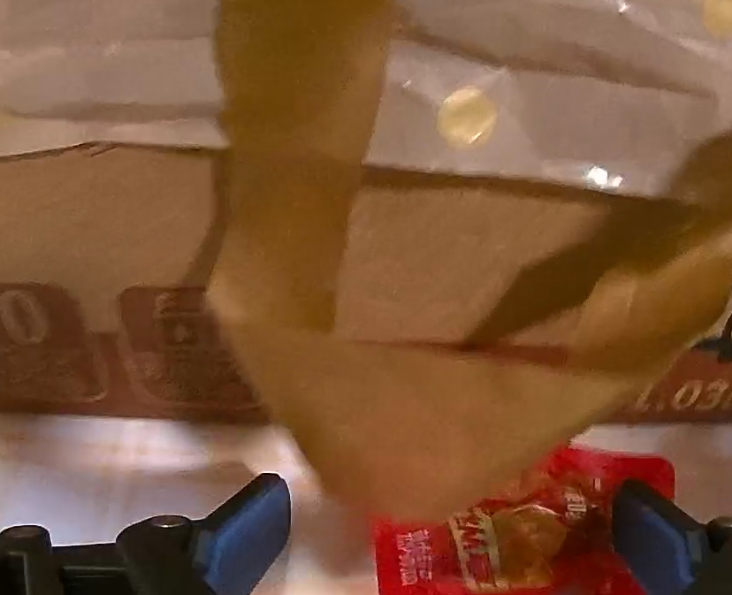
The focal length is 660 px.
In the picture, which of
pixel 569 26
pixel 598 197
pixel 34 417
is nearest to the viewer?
pixel 569 26

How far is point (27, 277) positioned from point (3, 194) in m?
0.023

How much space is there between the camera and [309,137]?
11.4 cm

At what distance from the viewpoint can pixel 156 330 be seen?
0.153 meters

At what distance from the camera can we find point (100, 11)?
10.1 cm

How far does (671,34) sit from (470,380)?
7.0 centimetres

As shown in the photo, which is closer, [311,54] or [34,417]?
[311,54]

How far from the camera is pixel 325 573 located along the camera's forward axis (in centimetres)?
15.1

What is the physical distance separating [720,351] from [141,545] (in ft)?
0.491

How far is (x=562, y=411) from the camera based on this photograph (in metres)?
0.099

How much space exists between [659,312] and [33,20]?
129 mm

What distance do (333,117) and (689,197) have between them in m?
0.072

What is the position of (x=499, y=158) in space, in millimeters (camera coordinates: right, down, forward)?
(24, -26, 118)

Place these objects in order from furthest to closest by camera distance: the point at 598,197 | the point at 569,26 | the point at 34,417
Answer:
the point at 34,417 → the point at 598,197 → the point at 569,26

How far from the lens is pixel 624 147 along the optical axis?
0.379 feet

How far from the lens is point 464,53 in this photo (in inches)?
4.13

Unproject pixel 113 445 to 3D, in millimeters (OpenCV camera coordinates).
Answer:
(-72, 40, 175)

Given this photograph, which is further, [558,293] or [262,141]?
[558,293]

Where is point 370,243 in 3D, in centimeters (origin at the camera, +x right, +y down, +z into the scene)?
(0.1, -1.1, 13.1)

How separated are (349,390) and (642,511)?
60 millimetres

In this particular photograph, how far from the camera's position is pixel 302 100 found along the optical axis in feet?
0.362

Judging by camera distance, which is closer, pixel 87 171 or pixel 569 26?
pixel 569 26

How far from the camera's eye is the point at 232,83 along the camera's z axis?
0.361ft
